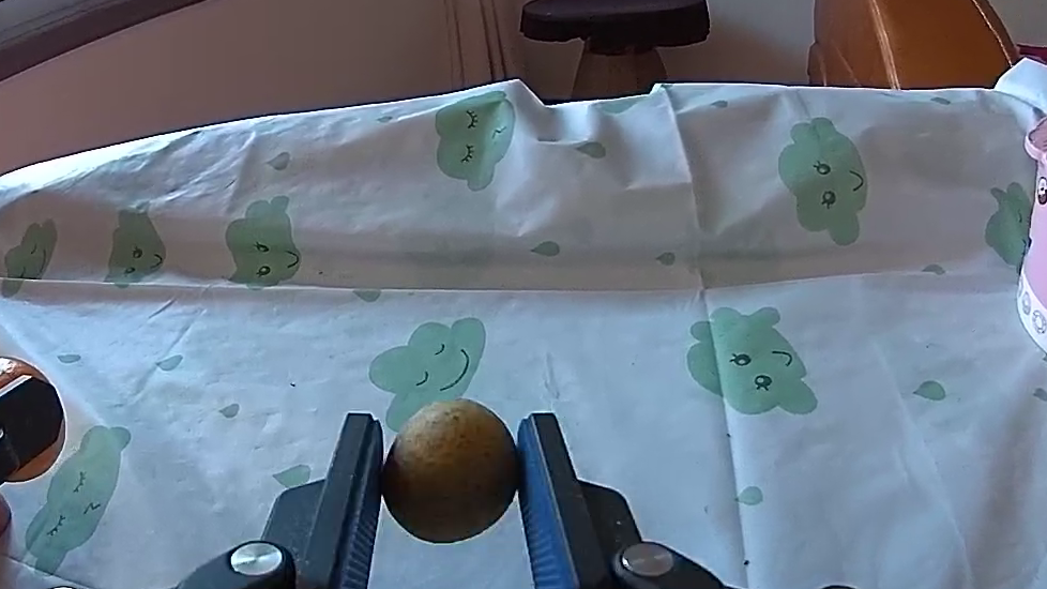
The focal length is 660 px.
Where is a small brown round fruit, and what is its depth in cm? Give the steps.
Pixel: (450, 474)
Endpoints: (404, 426), (497, 519)
Span in pixels = sqrt((497 - 404)^2 + (519 - 426)^2) = 132 px
Physical span: about 2.4 cm
Depth = focal length * physical span / span in pixels = 660 * 2.4 / 132 = 12.0 cm
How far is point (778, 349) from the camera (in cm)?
22.7
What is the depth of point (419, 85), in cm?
218.0
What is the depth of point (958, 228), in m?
0.246
